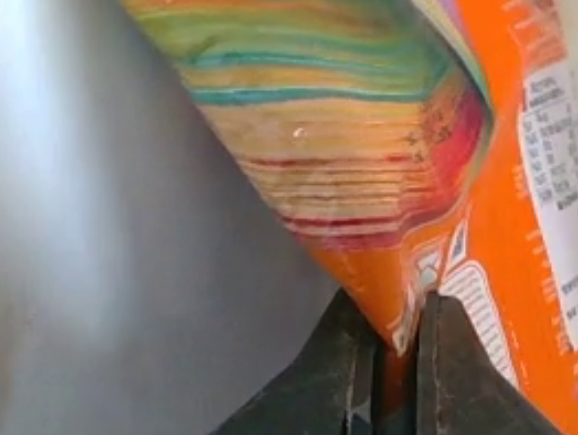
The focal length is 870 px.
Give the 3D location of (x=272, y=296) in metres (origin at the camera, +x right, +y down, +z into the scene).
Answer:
(-0.003, 0.015, 0.165)

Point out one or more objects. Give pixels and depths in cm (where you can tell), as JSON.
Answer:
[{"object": "orange pouch", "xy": [402, 100], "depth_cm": 12.7}, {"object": "bag", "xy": [546, 199]}]

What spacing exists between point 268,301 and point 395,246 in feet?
0.165

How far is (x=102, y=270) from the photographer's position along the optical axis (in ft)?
0.466

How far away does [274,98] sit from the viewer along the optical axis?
120 millimetres

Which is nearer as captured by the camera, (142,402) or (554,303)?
(142,402)

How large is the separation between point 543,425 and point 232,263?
8.1cm

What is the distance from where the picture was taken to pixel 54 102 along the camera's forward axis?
139 mm

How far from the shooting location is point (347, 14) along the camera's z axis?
0.129 meters

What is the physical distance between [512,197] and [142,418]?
8.5 centimetres

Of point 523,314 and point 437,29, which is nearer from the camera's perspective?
point 437,29

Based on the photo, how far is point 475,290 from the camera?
0.159 metres

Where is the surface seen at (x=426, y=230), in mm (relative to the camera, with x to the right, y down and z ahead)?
(21, 2, 128)

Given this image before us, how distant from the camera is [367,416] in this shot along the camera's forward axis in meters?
0.095

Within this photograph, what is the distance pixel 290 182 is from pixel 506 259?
0.069 metres

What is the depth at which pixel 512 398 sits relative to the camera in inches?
3.75

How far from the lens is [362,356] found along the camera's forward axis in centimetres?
11.2

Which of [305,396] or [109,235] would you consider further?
[109,235]
